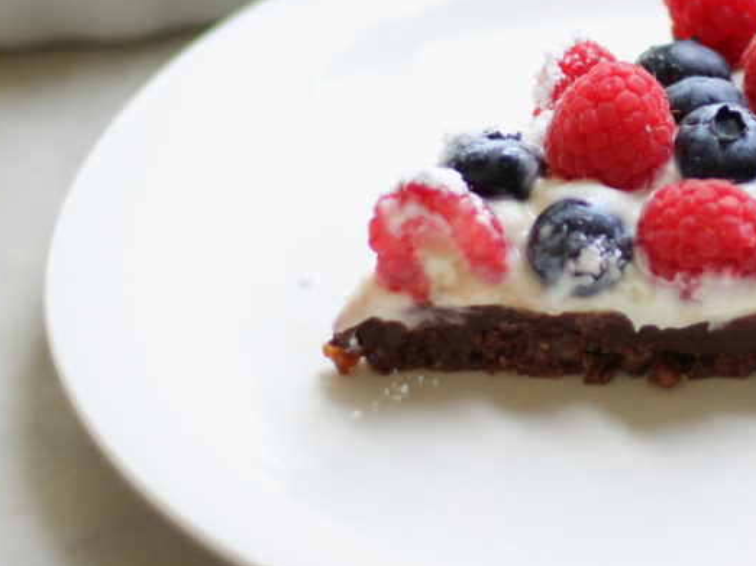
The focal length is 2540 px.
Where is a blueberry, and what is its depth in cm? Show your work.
Pixel: (580, 248)
Opposite edges: (530, 232), (627, 262)
Size in the image = sqrt((627 - 530)^2 + (262 - 232)^2) = 102 px
Actual size ≈ 1.5 cm
Depth = focal length * actual size / size in the image = 2540 * 1.5 / 102 = 37.4 cm
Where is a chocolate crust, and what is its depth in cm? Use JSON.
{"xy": [716, 346], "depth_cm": 37.3}
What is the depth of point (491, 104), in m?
0.422
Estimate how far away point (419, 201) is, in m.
0.366
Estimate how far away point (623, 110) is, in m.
0.369
